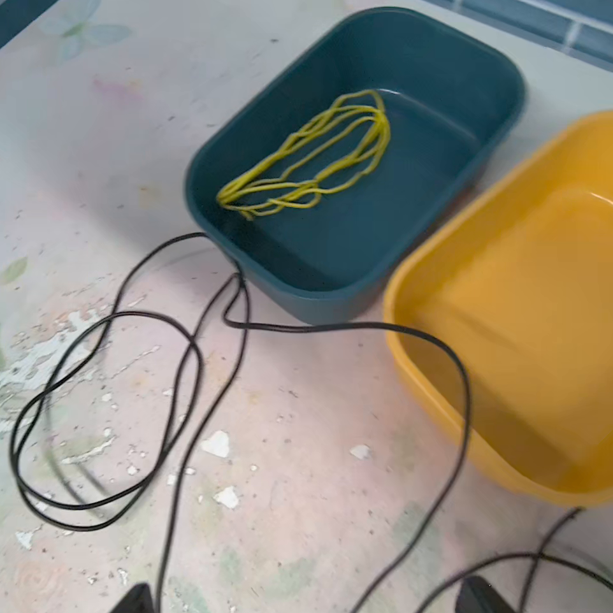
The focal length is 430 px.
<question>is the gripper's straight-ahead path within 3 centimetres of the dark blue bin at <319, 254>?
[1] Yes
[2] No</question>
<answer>1</answer>
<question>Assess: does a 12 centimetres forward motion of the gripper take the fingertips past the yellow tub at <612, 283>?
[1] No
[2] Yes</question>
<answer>1</answer>
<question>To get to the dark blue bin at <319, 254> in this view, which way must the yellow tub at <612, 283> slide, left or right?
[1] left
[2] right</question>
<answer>1</answer>
